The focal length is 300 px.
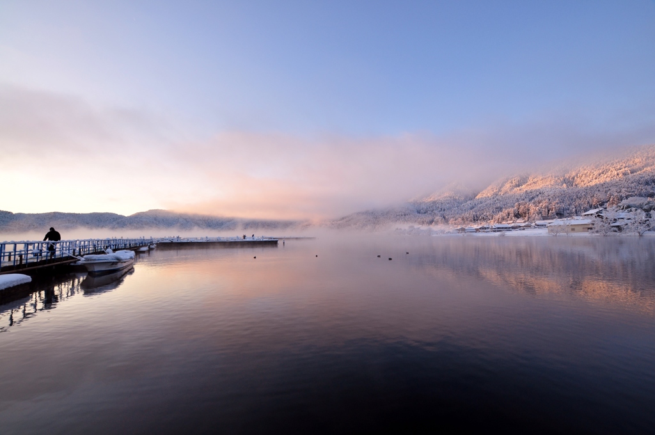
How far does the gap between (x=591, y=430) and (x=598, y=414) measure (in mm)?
908

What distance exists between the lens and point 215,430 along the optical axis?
630 cm

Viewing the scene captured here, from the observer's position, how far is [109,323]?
46.2 feet

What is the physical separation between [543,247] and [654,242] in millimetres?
27076

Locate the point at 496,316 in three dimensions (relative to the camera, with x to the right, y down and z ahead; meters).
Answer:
(8.46, 4.97, 14.81)

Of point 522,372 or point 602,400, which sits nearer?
point 602,400

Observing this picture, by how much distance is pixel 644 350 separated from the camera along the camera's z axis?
1053 cm

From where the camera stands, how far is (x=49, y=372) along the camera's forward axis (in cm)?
902

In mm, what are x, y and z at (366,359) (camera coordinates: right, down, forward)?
(1326, 4774, 9984)

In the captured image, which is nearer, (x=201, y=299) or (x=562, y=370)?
(x=562, y=370)

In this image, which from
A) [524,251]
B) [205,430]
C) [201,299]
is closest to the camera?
[205,430]

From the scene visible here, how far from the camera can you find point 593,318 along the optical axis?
14367 millimetres

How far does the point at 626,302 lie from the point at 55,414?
83.8ft

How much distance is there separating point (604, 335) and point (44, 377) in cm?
1992

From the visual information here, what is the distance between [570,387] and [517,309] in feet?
28.8

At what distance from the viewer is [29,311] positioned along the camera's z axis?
15.9 meters

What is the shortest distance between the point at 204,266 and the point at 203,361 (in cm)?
3169

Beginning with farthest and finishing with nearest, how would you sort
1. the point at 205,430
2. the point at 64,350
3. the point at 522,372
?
1. the point at 64,350
2. the point at 522,372
3. the point at 205,430

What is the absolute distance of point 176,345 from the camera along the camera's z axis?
37.1 ft

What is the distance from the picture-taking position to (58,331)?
12719mm

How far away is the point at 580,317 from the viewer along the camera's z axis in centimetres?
1454

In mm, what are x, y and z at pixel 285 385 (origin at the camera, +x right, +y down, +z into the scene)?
(-1162, 4657, 8219)

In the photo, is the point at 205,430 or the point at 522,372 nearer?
the point at 205,430
